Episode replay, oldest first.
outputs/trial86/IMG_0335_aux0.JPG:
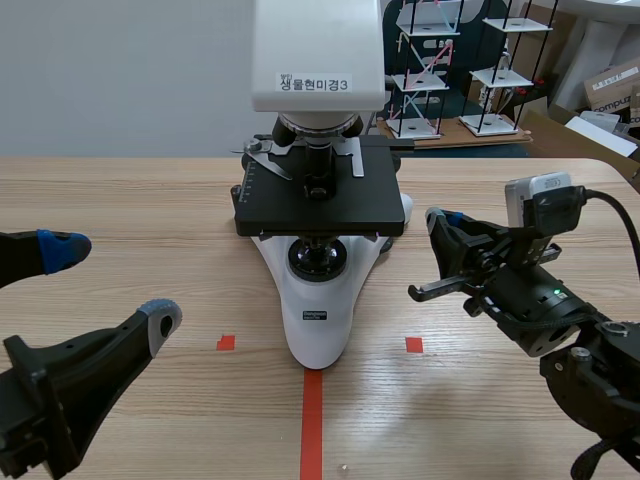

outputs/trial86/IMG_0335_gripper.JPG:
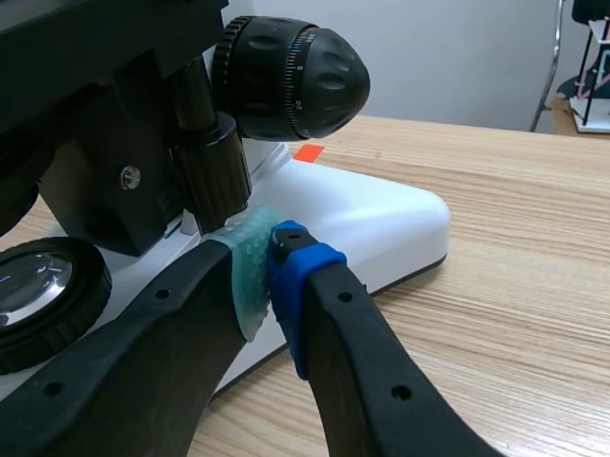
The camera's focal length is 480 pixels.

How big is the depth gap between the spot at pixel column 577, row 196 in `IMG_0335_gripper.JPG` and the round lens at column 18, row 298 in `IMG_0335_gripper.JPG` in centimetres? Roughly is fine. Approx. 15 centimeters.
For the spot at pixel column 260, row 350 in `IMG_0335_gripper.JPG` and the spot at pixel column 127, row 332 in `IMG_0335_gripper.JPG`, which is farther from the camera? The spot at pixel column 260, row 350 in `IMG_0335_gripper.JPG`.
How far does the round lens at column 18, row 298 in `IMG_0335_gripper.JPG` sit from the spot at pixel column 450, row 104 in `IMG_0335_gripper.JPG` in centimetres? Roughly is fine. Approx. 124 centimeters.
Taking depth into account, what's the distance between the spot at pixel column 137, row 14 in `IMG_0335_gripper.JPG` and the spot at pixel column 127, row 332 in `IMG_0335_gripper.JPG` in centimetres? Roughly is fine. Approx. 9 centimeters.
